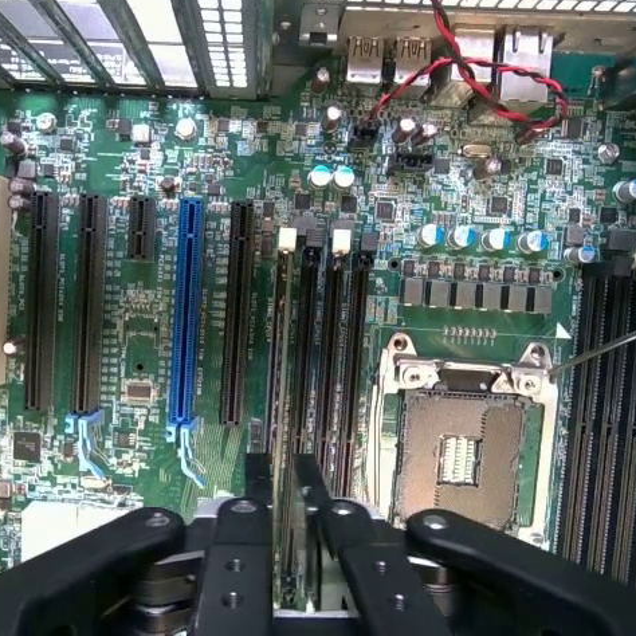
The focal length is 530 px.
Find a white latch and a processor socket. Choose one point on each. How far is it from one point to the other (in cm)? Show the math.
White latch: at (287, 239), depth ≈ 19.9 cm
Processor socket: at (468, 450), depth ≈ 21.8 cm
Gap in the image plane ≈ 11.4 cm
Depth gap = 21.8 − 19.9 = 1.9 cm
Straight-line distance = √(gap in the image plane² + depth gap²) = √(11.4² + 1.9²) = 11.6 cm
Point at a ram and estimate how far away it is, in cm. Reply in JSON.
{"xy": [281, 369], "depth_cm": 21.9}
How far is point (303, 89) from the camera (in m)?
0.21
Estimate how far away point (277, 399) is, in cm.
21.9
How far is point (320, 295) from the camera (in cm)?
21.7
